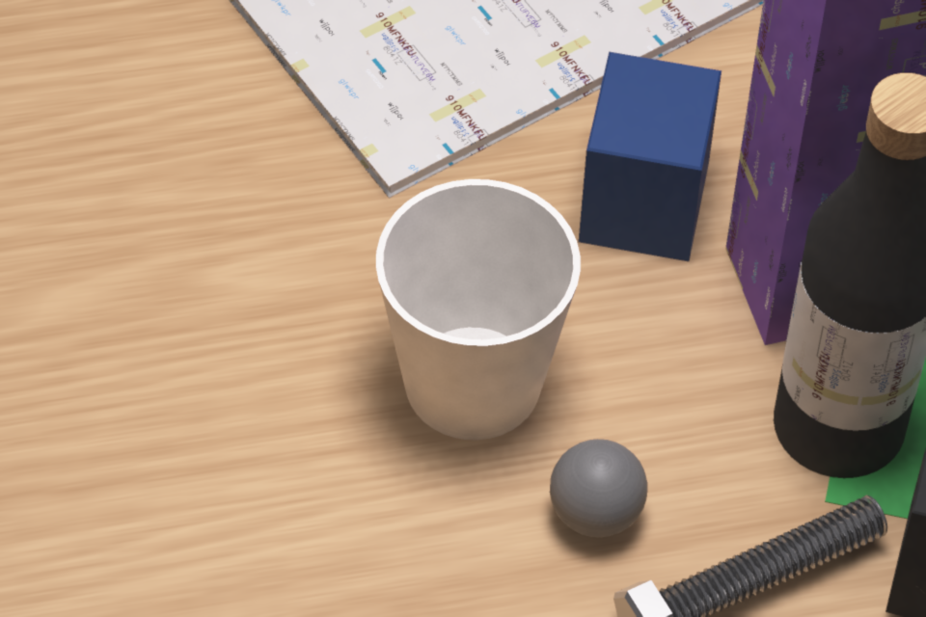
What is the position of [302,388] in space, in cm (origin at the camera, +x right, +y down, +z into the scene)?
(-7.3, 3.6, 144.1)

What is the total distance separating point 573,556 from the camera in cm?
139.4

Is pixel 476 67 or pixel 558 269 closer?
pixel 558 269

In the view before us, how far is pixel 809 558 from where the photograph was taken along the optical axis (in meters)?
1.375

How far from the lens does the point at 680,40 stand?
155.7 cm

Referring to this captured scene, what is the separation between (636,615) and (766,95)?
22.9cm

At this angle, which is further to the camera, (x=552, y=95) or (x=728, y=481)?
(x=552, y=95)

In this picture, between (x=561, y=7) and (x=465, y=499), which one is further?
(x=561, y=7)

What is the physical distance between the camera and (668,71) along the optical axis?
1457mm

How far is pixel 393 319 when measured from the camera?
4.483 ft

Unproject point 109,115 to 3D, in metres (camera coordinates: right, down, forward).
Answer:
(-0.169, -0.093, 1.527)

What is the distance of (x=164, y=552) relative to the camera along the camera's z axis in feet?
4.561

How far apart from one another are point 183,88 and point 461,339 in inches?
10.44

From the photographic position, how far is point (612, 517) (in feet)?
4.499

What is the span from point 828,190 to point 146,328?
32.0cm

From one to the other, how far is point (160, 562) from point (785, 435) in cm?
28.2

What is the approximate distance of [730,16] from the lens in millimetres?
1569
